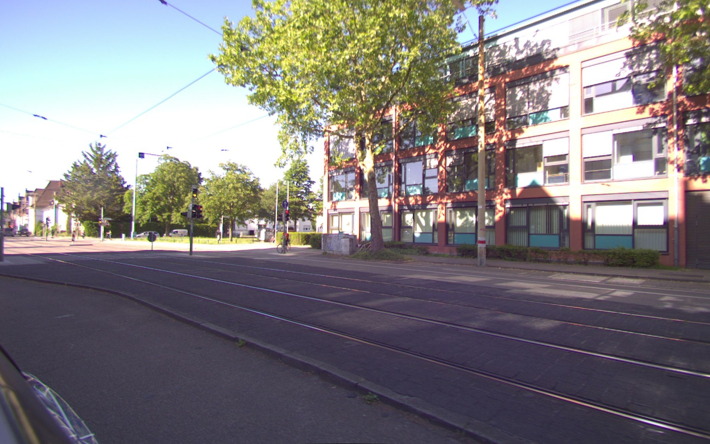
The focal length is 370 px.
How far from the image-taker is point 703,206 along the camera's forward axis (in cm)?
1492

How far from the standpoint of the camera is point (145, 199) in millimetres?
54629

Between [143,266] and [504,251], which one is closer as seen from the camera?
[143,266]

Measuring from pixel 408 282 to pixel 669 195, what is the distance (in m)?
13.3

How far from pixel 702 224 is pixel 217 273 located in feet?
62.2

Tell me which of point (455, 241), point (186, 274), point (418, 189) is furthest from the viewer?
point (418, 189)

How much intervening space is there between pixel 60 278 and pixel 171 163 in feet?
177

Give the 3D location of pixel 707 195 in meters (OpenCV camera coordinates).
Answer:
(14.41, -1.00, 14.84)

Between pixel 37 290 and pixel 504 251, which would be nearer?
pixel 37 290

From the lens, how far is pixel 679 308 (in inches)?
291

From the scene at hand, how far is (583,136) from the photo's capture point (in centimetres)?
1798

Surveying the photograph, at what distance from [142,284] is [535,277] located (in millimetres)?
13019

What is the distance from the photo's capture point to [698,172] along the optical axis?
15.1 m

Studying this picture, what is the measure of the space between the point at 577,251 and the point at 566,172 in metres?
4.19

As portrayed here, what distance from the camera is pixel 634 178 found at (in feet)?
54.2

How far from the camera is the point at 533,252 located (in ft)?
63.7

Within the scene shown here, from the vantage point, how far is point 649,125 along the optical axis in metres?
16.2

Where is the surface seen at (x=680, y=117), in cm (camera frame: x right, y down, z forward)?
(1384, -419, 1542)

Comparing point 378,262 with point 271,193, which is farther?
point 271,193

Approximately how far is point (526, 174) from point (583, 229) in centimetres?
674

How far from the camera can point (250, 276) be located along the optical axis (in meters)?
11.9

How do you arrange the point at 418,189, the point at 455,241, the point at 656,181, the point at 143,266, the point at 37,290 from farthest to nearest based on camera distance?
1. the point at 418,189
2. the point at 455,241
3. the point at 656,181
4. the point at 143,266
5. the point at 37,290

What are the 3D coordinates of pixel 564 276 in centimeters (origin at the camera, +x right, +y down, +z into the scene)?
(814, 204, 1397)
